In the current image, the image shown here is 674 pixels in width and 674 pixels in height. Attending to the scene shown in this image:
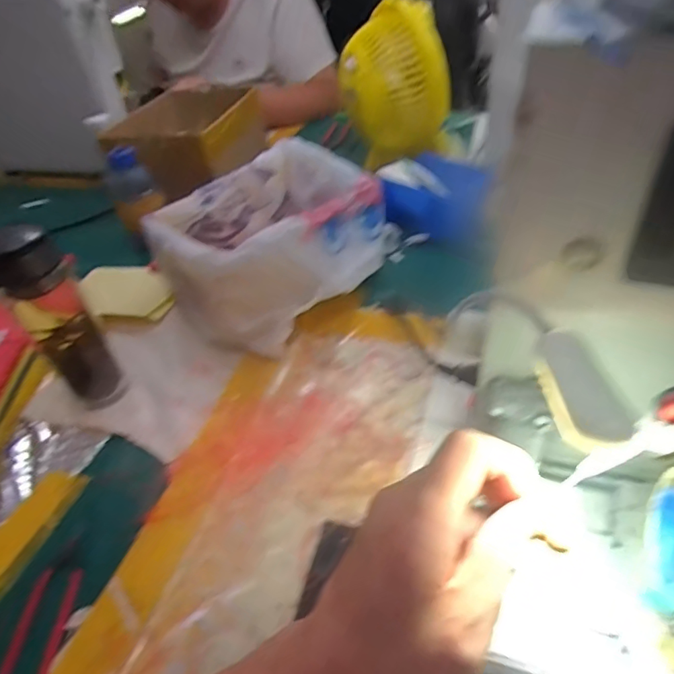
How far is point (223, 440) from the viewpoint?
0.499 m

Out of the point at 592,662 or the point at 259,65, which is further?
the point at 259,65

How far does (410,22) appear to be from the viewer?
2.627ft

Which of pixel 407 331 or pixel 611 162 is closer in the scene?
pixel 611 162

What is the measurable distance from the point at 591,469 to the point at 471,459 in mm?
78

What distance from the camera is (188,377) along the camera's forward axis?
584 millimetres

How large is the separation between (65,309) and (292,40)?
3.803 ft

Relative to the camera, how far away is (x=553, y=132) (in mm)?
231

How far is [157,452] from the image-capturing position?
50.0 centimetres

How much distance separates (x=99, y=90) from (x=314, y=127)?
1.596 ft

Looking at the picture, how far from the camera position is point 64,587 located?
0.413 meters

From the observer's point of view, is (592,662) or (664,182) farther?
(592,662)

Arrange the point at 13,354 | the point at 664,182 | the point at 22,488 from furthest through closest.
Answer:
the point at 13,354 → the point at 22,488 → the point at 664,182

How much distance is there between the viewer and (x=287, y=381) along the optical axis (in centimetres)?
55.7

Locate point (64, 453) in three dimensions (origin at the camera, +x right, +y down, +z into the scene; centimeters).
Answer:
(-29.9, 12.8, 53.6)

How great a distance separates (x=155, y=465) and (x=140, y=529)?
0.065 m

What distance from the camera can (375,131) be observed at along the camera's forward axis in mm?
973

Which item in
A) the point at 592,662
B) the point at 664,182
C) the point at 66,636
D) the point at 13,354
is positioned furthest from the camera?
the point at 13,354

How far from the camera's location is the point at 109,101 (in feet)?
3.561

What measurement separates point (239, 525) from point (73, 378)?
297mm

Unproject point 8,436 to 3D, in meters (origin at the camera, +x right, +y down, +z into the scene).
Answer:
(-0.382, 0.115, 0.568)

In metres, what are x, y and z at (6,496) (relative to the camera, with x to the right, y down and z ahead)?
(-0.340, 0.164, 0.503)

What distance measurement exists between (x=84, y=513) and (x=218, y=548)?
0.148 meters
